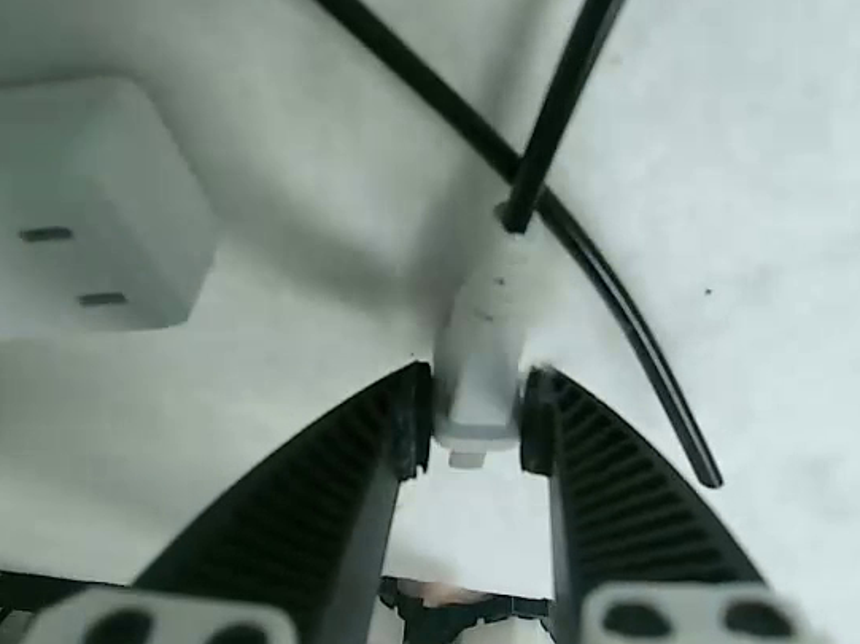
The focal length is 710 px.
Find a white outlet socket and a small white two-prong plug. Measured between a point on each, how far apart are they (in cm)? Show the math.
White outlet socket: pixel (70, 205), depth ≈ 8.1 cm
Small white two-prong plug: pixel (480, 352), depth ≈ 11.5 cm
Gap across the image ≈ 5.0 cm
Depth gap = 11.5 − 8.1 = 3.4 cm
Distance = √(gap across the image² + depth gap²) = √(5.0² + 3.4²) = 6.0 cm
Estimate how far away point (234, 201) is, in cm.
10.5
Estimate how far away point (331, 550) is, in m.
0.090
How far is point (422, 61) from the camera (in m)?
0.086
